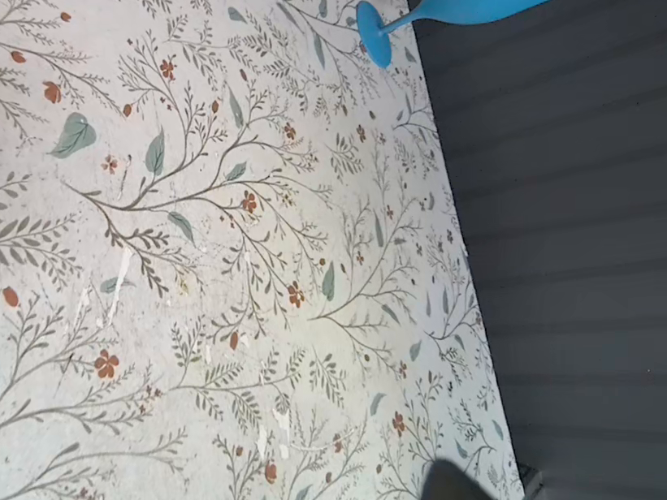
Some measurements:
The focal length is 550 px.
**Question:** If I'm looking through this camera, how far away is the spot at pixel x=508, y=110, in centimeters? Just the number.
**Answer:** 79.7

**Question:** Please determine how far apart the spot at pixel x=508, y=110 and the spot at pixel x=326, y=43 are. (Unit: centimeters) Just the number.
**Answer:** 33.8

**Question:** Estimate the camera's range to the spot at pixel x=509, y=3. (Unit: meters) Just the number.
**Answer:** 0.559

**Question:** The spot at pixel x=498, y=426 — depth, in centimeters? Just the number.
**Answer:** 72.1

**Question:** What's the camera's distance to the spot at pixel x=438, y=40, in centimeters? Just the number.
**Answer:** 83.3

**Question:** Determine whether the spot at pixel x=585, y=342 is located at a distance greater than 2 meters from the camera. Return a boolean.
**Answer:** false

